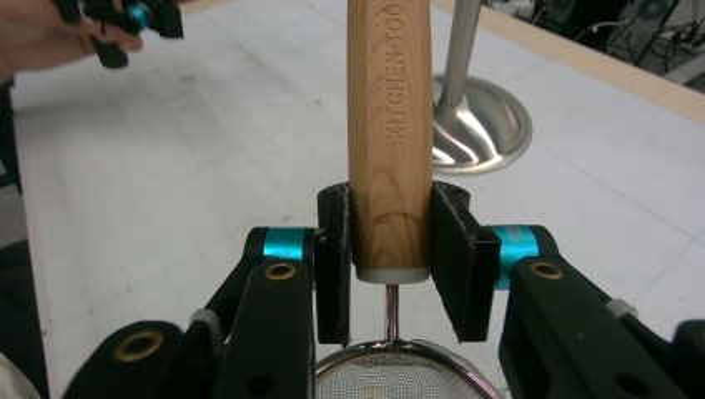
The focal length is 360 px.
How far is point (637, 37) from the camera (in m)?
1.403
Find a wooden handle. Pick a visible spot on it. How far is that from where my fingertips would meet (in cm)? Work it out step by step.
Where the fingertips would meet: pixel (380, 220), depth ≈ 11.2 cm
Wooden handle: pixel (389, 137), depth ≈ 9.3 cm
Ahead = object depth − fingertip depth = 9.3 − 11.2 = -1.9 cm
Right of the fingertips ≈ 0.1 cm
Down from the fingertips ≈ -2.2 cm
Distance = √(ahead² + right² + down²) = √((-1.9)² + 0.1² + (-2.2)²) = 2.9 cm
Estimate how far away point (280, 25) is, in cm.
47.9
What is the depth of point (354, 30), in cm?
9.5
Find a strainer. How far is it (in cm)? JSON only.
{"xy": [393, 368], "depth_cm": 9.0}
